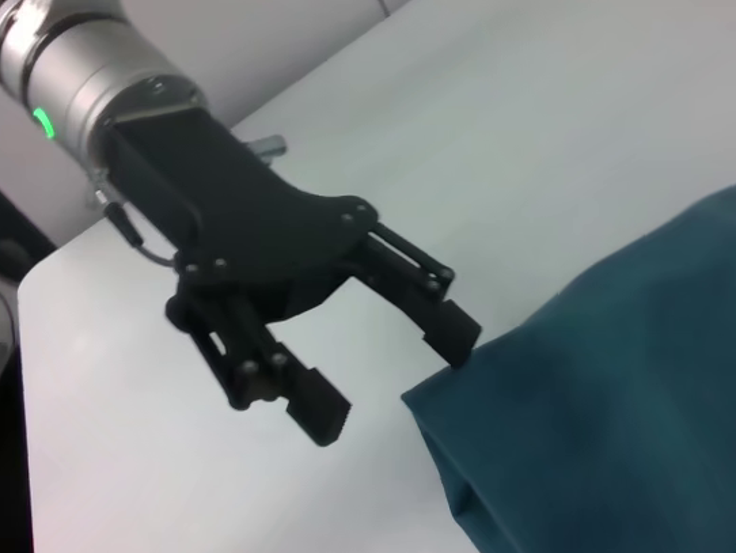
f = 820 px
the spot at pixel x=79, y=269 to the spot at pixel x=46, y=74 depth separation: 406 millimeters
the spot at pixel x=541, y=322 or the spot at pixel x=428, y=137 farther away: the spot at pixel x=428, y=137
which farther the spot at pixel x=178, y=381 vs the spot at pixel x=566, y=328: the spot at pixel x=178, y=381
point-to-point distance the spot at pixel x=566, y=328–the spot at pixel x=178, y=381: 315 millimeters
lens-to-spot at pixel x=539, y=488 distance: 307 millimeters
